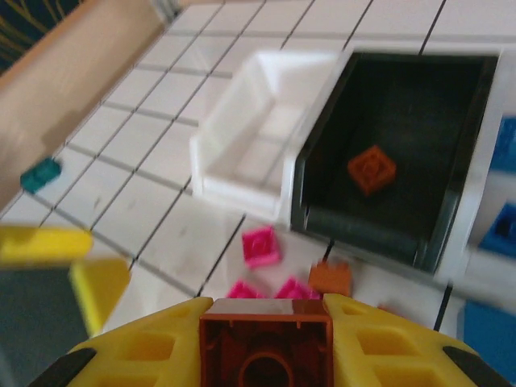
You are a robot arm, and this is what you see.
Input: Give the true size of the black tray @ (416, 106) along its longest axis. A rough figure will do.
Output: ~18 cm
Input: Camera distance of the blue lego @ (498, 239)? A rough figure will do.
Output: ~21 cm
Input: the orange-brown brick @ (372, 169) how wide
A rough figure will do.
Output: ~4 cm
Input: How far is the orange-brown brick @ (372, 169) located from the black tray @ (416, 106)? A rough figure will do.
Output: ~9 cm
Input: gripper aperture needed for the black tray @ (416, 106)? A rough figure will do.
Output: ~12 cm
